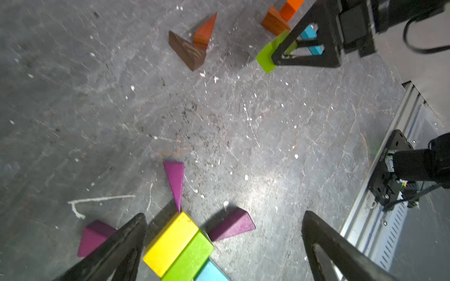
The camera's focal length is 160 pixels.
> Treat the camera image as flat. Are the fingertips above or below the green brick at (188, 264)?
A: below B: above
B
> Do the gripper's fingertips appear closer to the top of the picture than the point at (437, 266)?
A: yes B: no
A
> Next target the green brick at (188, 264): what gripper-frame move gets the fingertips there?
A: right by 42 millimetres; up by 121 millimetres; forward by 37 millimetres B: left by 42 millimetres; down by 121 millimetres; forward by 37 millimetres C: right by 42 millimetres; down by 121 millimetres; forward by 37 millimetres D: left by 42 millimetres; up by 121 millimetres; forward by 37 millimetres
B
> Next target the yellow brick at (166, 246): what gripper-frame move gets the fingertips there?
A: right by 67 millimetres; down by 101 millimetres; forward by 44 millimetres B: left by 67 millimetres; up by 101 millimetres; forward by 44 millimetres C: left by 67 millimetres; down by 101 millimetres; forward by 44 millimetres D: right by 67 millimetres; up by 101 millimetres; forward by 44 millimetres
C
